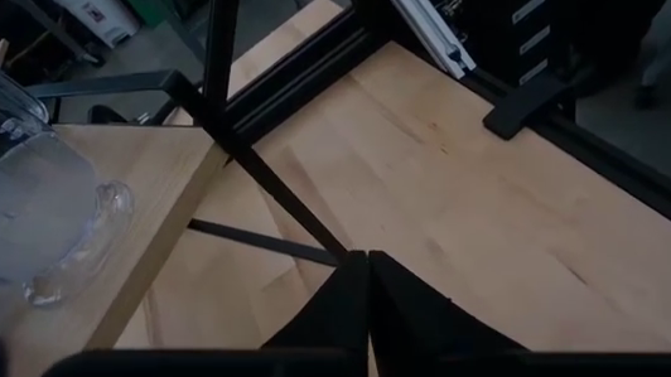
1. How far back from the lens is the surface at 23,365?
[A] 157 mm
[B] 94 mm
A
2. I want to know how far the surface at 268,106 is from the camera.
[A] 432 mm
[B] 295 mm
A
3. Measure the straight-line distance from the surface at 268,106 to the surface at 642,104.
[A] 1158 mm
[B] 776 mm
A
